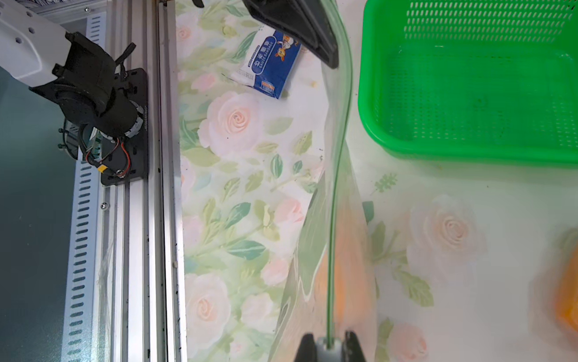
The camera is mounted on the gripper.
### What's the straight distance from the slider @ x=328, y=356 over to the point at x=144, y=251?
approximately 430 mm

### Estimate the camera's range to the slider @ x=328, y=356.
approximately 85 mm

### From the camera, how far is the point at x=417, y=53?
approximately 464 mm

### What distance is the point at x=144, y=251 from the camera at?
approximately 456 mm

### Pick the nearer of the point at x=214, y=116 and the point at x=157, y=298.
the point at x=157, y=298

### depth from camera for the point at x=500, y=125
approximately 403 mm

